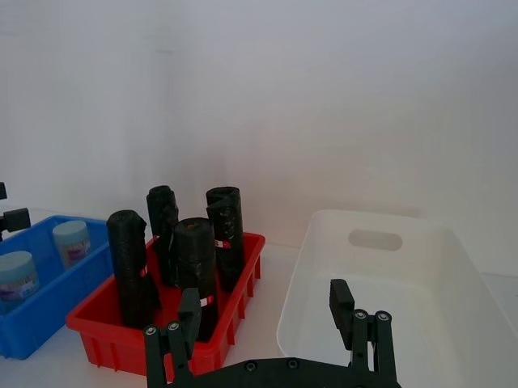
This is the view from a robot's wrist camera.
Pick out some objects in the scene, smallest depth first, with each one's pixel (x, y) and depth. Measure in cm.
- black plastic bag roll: [193, 237], 33.2 cm
- red plastic basket: [107, 343], 34.2 cm
- blue plastic basket: [23, 329], 36.7 cm
- white plastic bin: [449, 331], 38.6 cm
- black plastic bag roll: [138, 294], 39.2 cm
- black plastic bag roll: [223, 209], 42.5 cm
- plastic jar: [19, 276], 44.0 cm
- black plastic bag roll: [163, 209], 44.7 cm
- plastic jar: [72, 240], 50.6 cm

